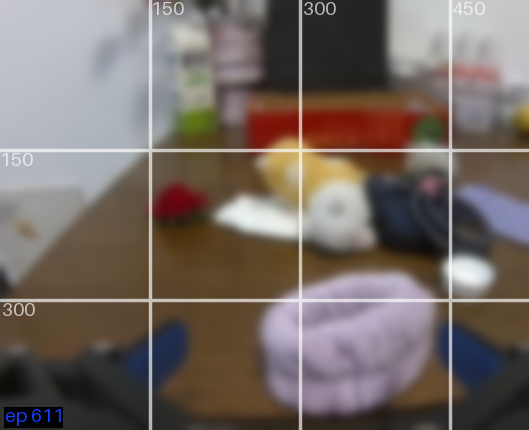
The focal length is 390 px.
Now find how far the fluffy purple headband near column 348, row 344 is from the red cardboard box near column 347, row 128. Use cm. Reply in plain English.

The estimated distance from the fluffy purple headband near column 348, row 344 to the red cardboard box near column 347, row 128 is 46.8 centimeters.

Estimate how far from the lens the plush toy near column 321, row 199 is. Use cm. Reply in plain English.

The photo places the plush toy near column 321, row 199 at a depth of 32.6 centimeters.

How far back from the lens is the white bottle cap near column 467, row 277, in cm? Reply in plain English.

The photo places the white bottle cap near column 467, row 277 at a depth of 26.7 centimeters.

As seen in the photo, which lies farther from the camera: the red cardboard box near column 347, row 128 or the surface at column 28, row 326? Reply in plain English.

Comparing how far the red cardboard box near column 347, row 128 and the surface at column 28, row 326 are from the camera, the farther is the red cardboard box near column 347, row 128.

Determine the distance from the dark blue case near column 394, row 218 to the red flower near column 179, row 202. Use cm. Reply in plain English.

The Euclidean distance from the dark blue case near column 394, row 218 to the red flower near column 179, row 202 measures 21.3 centimeters.

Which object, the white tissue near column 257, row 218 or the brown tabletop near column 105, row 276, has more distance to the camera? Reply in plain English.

Of the white tissue near column 257, row 218 and the brown tabletop near column 105, row 276, the one sitting further away is the white tissue.

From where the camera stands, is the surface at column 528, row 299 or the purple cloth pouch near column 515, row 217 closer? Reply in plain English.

In this photo, of the surface at column 528, row 299 and the purple cloth pouch near column 515, row 217, the one closer to the camera is the surface at column 528, row 299.

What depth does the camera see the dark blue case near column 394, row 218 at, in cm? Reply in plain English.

Looking through the camera, the dark blue case near column 394, row 218 is about 33.6 centimeters away.

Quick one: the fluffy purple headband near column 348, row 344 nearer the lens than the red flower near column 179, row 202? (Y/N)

Y

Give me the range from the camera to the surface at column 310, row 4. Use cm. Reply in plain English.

Measured from the camera, the surface at column 310, row 4 is 72.6 centimeters away.

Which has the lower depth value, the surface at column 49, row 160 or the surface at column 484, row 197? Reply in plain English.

Looking at the surface at column 49, row 160 and the surface at column 484, row 197, the camera sits closer to the surface at column 484, row 197.

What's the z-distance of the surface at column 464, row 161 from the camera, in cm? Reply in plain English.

The estimated depth of the surface at column 464, row 161 from the camera is 56.0 centimeters.

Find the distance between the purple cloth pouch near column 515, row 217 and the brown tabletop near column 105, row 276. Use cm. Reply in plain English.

As the crow flies, the purple cloth pouch near column 515, row 217 to the brown tabletop near column 105, row 276 is 42.0 centimeters.

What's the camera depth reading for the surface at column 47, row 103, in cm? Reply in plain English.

The distance between the lens and the surface at column 47, row 103 is 96.3 centimeters.

